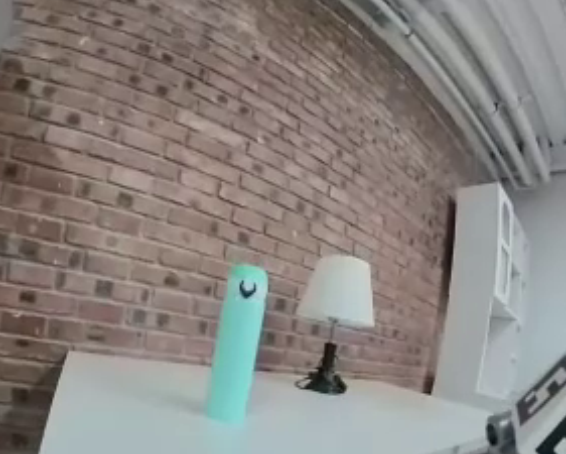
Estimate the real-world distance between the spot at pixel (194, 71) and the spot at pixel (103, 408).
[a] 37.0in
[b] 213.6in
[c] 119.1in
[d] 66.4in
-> a
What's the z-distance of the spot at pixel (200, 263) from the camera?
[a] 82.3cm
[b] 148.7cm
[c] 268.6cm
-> a
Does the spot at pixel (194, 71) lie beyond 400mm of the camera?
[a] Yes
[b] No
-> a
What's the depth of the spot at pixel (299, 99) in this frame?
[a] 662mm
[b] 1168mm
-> b
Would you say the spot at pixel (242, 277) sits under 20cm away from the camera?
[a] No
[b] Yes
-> a
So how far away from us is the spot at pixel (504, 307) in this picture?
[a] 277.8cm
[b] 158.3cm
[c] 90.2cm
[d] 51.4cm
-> b
